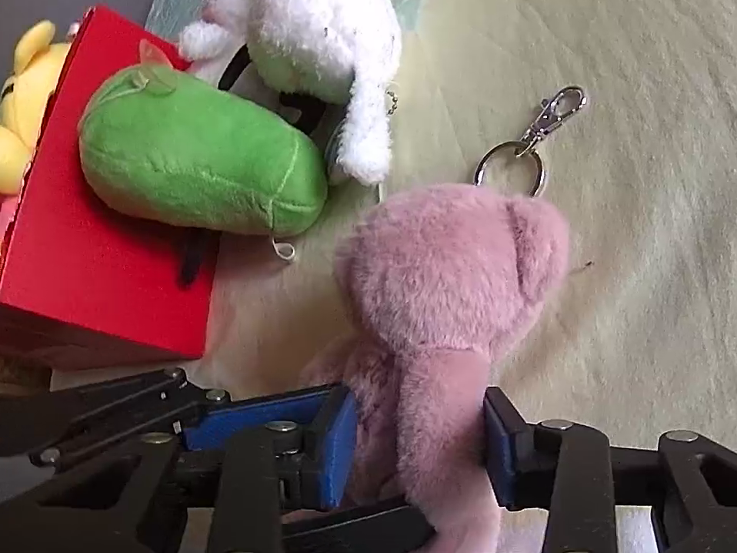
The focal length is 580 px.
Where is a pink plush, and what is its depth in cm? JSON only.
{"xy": [447, 272], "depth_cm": 16.0}
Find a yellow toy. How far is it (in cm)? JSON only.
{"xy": [2, 147], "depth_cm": 25.4}
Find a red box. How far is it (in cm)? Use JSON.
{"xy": [88, 279], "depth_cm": 27.6}
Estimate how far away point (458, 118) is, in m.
0.25
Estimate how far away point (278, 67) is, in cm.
26.1
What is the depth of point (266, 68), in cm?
26.5
